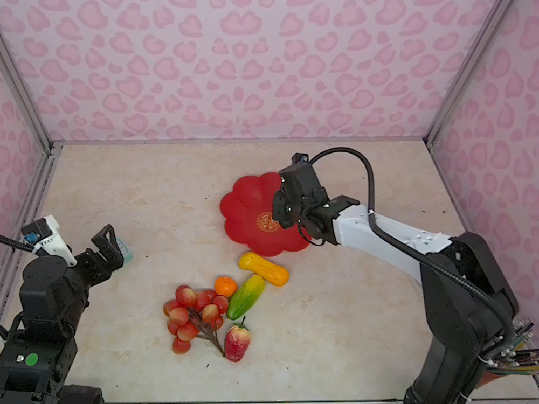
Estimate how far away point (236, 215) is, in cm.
105.1
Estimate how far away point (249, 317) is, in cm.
88.6
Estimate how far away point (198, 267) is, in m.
0.970
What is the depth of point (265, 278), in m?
0.917
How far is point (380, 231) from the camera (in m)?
0.595
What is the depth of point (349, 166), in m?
1.178
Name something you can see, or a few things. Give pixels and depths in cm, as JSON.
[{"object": "red fake grape bunch", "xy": [195, 313], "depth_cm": 85.6}, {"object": "small fake orange", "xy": [225, 286], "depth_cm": 89.1}]
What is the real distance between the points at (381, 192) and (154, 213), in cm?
62.5
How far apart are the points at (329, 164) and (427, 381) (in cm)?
66.1
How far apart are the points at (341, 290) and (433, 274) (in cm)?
46.4
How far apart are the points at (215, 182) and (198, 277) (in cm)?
28.9
